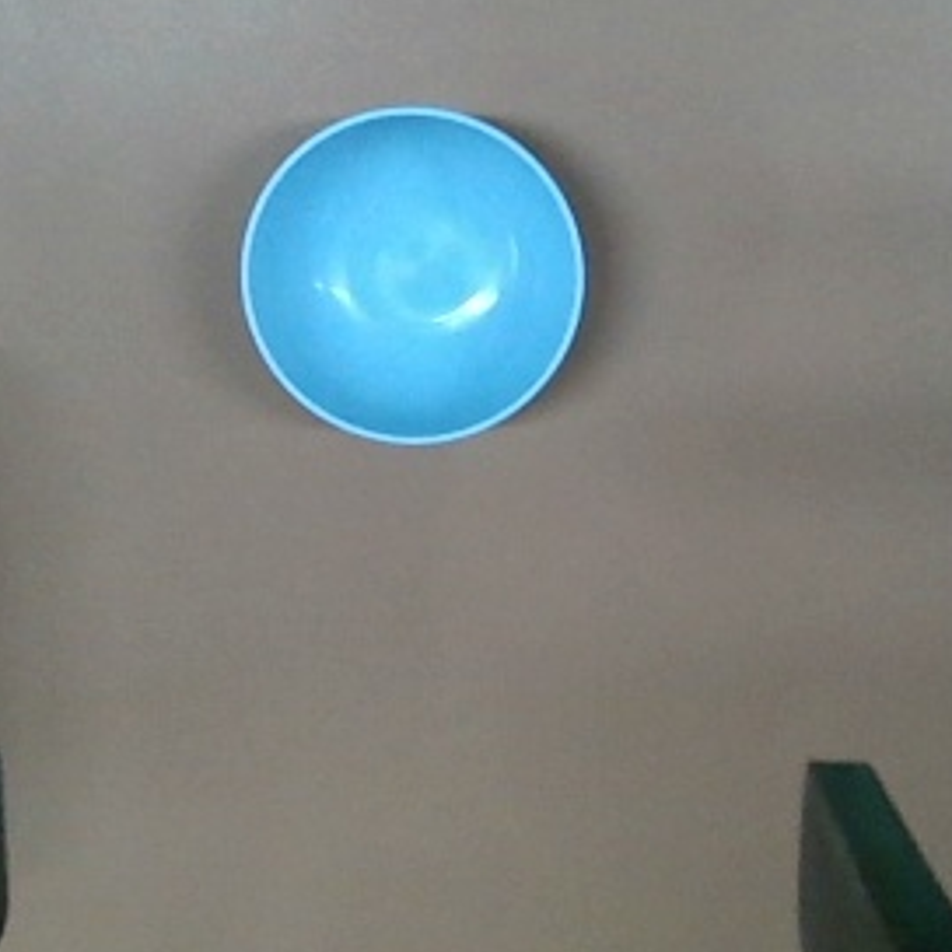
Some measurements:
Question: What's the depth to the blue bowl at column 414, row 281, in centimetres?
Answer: 58.0 centimetres

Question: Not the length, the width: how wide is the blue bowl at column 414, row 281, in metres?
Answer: 0.136 metres

